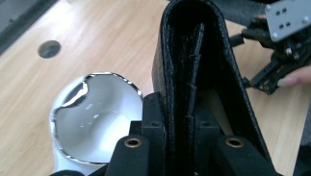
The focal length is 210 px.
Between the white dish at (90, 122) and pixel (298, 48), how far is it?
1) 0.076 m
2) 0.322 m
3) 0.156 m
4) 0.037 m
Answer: 2) 0.322 m
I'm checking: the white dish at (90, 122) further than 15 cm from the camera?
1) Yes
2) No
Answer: 1) Yes
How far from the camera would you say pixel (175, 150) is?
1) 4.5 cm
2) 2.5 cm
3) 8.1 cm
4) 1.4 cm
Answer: 3) 8.1 cm
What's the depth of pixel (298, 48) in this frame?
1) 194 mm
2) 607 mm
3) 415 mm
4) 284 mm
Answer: 4) 284 mm
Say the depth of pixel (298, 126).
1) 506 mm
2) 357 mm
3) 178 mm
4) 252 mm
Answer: 2) 357 mm
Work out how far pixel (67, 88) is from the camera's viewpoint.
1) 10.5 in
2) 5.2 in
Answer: 1) 10.5 in
